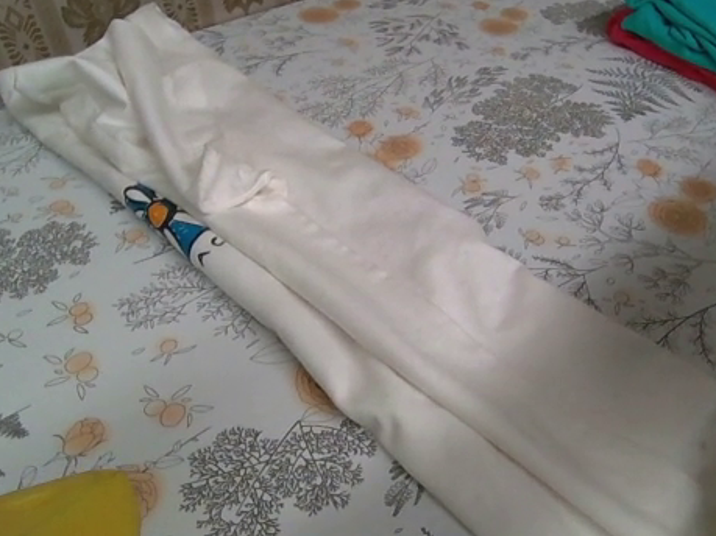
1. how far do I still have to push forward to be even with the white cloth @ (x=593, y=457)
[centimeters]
14.7
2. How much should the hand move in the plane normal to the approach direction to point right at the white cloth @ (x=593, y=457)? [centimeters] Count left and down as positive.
(-7.5, 12.9)
